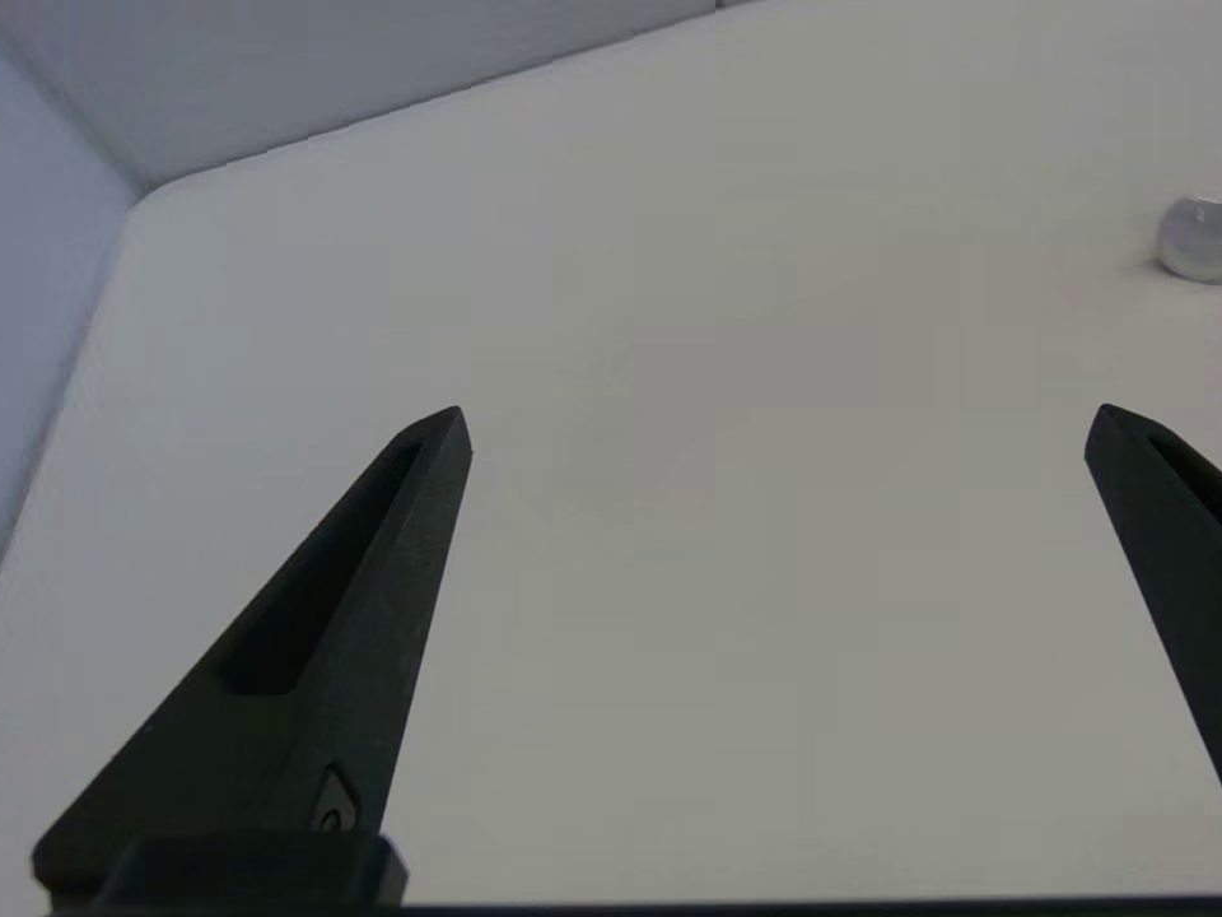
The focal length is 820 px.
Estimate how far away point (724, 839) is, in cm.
25.2
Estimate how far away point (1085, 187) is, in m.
0.381
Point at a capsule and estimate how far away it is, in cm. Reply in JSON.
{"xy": [1207, 238], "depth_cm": 32.1}
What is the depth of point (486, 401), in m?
0.379
